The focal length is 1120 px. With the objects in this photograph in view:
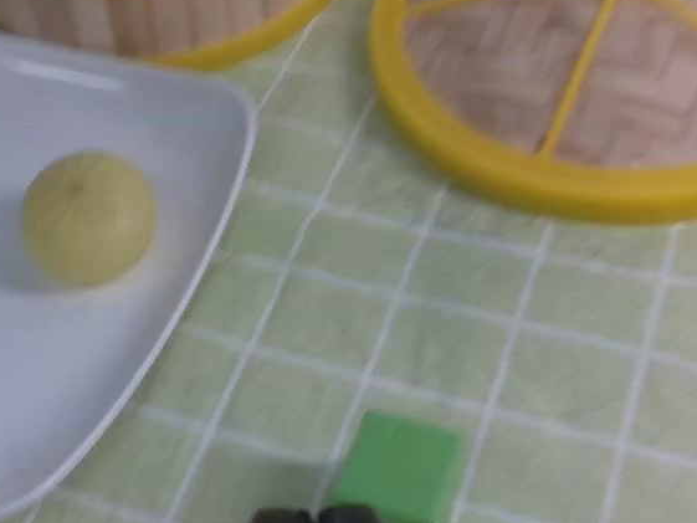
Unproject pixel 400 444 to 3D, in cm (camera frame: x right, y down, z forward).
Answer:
(1.7, 6.0, 36.9)

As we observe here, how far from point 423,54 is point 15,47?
19.4 centimetres

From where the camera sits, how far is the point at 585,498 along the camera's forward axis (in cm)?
39.3

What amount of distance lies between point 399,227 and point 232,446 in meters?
0.12

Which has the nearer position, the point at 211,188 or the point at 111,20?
the point at 211,188

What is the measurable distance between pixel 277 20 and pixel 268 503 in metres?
0.26

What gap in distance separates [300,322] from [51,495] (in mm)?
117

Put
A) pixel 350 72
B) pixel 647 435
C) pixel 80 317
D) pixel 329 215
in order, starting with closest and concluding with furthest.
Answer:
pixel 647 435
pixel 80 317
pixel 329 215
pixel 350 72

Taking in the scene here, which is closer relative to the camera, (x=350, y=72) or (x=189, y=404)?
(x=189, y=404)

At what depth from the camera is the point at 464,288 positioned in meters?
0.46

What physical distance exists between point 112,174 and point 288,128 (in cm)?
10.0

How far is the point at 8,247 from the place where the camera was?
47.1 cm

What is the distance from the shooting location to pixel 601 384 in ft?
1.39

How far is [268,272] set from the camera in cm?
46.4

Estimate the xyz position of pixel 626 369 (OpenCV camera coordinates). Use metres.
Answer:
(0.103, 0.040, 0.428)

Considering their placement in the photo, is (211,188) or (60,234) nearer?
(60,234)

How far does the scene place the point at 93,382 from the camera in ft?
1.39

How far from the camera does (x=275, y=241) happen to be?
47.5 cm

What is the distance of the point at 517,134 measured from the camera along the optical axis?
0.48m

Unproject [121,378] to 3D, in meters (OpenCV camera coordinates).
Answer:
(-0.086, 0.044, 0.420)

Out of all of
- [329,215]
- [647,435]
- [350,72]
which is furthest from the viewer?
[350,72]

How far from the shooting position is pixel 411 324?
1.458ft

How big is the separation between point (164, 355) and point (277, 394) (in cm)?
4.9
